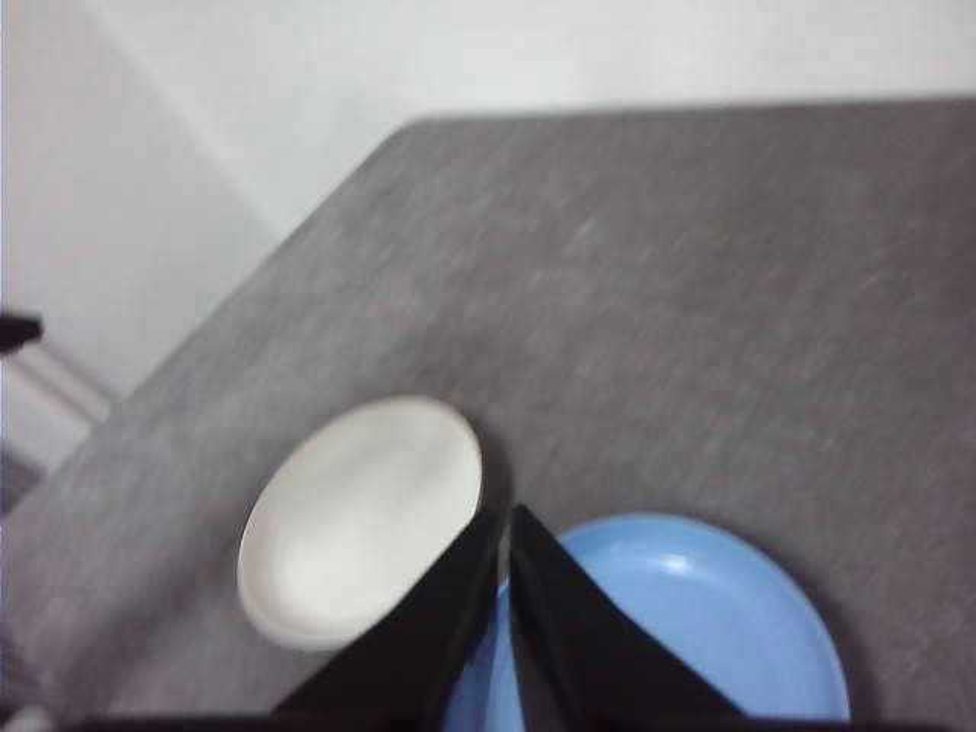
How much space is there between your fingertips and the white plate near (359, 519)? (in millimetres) Approx. 429mm
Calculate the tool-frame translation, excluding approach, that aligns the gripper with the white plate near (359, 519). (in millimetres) Left by 108mm and down by 231mm
